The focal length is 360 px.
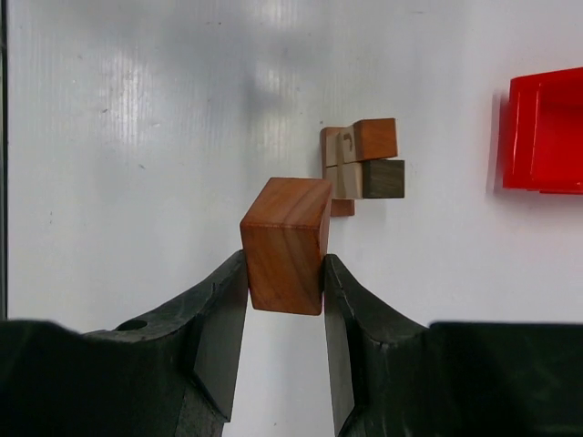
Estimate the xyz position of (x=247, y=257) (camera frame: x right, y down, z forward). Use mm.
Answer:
(-20, 15, 137)

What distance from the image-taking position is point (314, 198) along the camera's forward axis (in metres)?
0.145

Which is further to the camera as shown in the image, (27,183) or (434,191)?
(434,191)

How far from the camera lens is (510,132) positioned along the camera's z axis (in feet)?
1.266

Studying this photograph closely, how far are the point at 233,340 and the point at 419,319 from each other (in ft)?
1.127

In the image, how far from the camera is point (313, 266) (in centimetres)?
13.3

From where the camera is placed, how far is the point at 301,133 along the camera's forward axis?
14.27 inches

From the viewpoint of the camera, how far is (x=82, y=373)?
0.041 meters

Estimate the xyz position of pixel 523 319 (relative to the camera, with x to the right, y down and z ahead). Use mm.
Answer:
(279, 128, 440)

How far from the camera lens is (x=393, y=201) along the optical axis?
390 mm

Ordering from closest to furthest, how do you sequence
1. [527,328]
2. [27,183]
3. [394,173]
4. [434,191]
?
[527,328] → [394,173] → [27,183] → [434,191]

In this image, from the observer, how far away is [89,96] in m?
0.318

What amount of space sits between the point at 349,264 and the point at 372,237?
3.9cm

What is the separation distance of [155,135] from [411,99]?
0.874ft

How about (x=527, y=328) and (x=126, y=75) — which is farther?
(x=126, y=75)

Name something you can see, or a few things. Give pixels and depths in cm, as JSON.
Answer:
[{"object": "reddish-brown block", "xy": [287, 244], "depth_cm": 13.0}]

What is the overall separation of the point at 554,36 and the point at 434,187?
0.238 meters

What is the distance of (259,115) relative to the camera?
352 millimetres
